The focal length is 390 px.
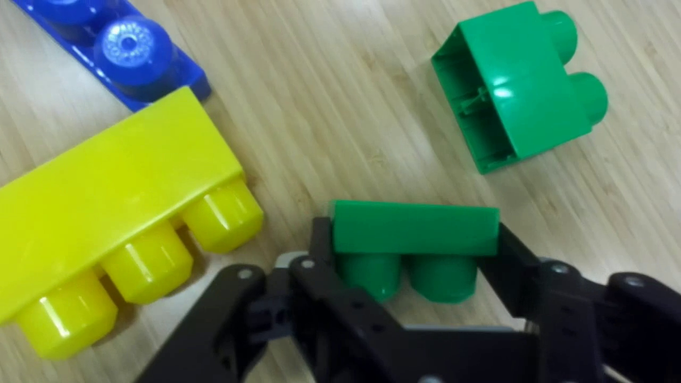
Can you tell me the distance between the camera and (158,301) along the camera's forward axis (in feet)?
0.53

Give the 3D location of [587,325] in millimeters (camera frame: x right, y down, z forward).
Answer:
(57, 30, 90)

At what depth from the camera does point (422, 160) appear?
0.18 metres

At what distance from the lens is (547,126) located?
16.4 cm

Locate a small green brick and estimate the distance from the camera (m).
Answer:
(415, 229), 0.146 m

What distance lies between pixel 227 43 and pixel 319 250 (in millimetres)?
108

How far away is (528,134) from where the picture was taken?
0.531 ft

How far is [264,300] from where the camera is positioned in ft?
0.36

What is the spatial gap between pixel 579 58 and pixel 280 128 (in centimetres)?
16.1

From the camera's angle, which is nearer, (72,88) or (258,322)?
(258,322)

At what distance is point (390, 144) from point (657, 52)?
16.0 cm

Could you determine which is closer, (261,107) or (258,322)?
(258,322)

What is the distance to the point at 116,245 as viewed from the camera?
0.13 meters

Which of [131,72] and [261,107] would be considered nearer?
[131,72]

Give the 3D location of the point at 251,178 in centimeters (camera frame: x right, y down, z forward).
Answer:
(-3.9, -0.7, 17.2)

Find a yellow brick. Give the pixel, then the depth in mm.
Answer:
(122, 175), 135 mm

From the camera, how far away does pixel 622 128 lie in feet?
0.66

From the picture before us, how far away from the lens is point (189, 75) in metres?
0.16

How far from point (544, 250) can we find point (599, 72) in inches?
3.97
